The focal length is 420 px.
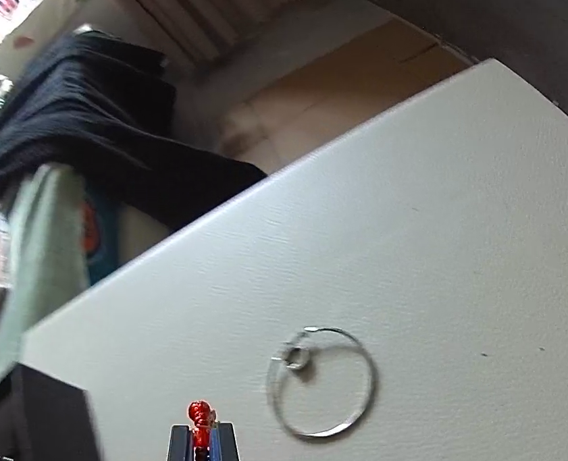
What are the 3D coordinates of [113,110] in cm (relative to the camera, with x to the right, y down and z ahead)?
(-35.3, -28.0, 84.0)

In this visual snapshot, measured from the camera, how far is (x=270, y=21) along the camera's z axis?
1452 millimetres

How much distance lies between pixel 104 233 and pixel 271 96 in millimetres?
707

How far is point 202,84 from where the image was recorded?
4.658 feet

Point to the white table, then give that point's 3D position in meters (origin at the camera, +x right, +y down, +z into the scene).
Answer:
(495, 246), at (0.096, 0.002, 0.173)

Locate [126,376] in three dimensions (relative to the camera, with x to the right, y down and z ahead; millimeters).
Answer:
(-95, 88, 228)

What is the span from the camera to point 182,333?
228 millimetres

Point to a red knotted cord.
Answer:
(201, 415)

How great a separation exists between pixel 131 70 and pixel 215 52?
488mm

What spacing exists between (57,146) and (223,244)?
472 mm

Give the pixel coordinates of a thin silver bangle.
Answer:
(321, 385)

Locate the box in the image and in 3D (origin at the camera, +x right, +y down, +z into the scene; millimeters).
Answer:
(56, 442), at (-122, 112, 179)

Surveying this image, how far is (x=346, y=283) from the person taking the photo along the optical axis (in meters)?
0.199

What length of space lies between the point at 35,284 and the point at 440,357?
1.329ft

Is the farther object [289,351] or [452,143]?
[452,143]

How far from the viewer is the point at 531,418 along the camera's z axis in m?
0.126

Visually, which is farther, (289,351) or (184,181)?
(184,181)

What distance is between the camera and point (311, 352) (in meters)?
0.186

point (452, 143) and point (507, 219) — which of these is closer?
point (507, 219)

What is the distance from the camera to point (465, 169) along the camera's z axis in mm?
203

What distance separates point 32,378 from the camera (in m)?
0.200
